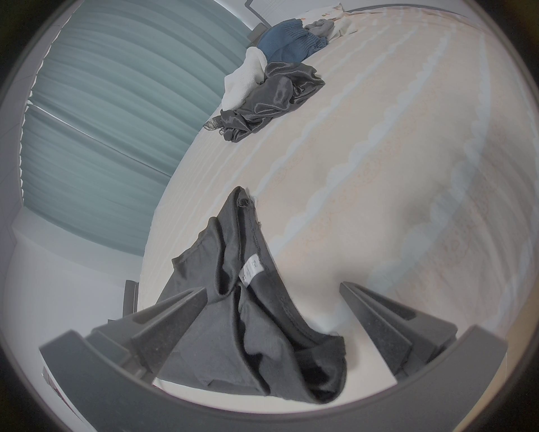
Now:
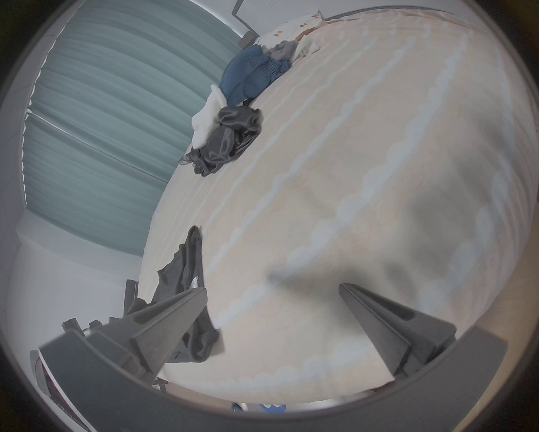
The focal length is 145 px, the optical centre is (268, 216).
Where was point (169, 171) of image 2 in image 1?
[172, 163]
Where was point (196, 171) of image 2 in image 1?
[226, 137]
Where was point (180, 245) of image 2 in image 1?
[211, 219]
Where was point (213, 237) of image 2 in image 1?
[284, 191]
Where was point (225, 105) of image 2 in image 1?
[266, 65]
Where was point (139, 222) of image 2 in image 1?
[140, 219]
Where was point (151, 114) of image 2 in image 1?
[156, 104]
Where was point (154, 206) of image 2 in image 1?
[156, 201]
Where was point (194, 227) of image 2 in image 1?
[238, 188]
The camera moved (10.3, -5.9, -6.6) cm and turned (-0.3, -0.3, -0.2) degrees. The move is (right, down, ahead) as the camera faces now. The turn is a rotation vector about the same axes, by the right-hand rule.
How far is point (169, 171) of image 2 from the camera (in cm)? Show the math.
Same point in image 1: (172, 163)
Lens distortion: too large to triangulate
Estimated depth ≈ 144.2 cm
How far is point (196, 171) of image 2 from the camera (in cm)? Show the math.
Same point in image 1: (226, 137)
Lens distortion: too large to triangulate
Estimated depth ≈ 36.2 cm
